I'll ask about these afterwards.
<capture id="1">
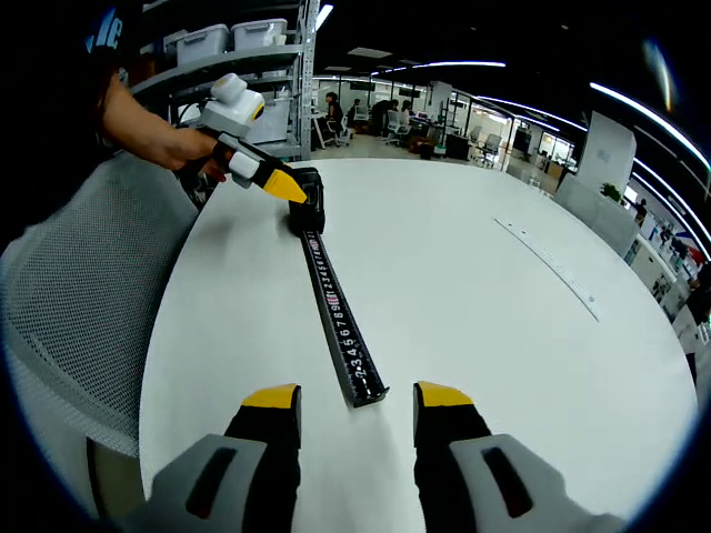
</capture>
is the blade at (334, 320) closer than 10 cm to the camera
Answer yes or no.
No.
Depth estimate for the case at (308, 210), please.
Approx. 29.7 cm.
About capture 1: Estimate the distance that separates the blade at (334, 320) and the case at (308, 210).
Approx. 16.4 cm.
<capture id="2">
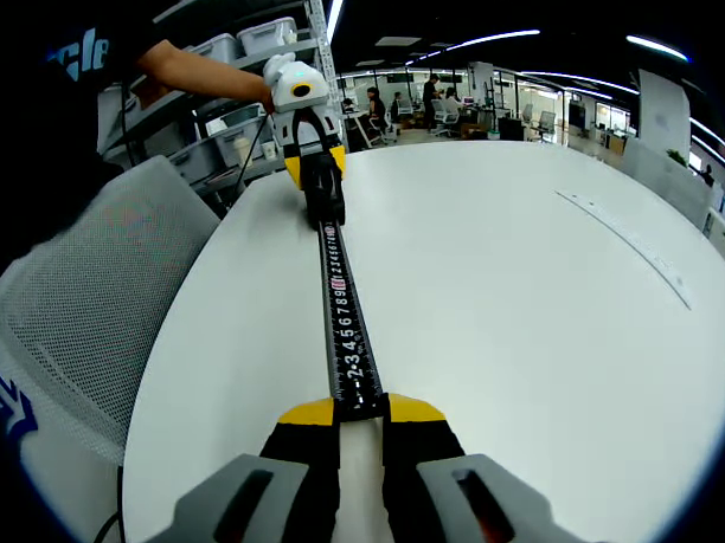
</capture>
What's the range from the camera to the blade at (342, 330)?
Approx. 15.5 cm.
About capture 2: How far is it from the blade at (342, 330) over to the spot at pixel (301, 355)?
Approx. 3.5 cm.
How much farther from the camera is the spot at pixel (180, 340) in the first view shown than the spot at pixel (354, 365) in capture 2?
3.9 cm.
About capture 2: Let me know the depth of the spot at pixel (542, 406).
Approx. 9.9 cm.
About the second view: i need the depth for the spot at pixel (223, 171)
Approx. 114.9 cm.
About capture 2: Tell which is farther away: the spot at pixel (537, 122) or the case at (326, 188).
The spot at pixel (537, 122).
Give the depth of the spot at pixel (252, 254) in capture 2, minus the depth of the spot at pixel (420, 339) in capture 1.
7.6 cm.
